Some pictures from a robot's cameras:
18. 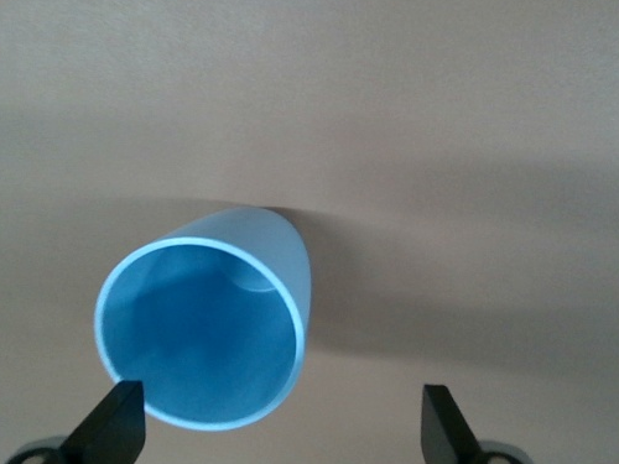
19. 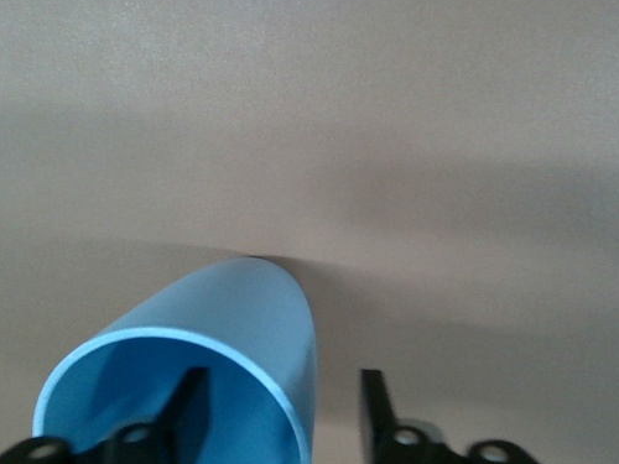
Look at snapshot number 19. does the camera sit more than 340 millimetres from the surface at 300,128 no
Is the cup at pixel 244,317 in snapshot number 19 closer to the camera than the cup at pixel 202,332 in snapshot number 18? yes
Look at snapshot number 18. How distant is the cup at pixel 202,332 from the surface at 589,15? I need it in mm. 244
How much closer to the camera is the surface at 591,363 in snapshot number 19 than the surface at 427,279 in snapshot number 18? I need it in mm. 49
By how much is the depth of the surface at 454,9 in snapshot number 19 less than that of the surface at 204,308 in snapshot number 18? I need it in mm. 57
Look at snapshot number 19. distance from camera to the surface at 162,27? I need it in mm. 206
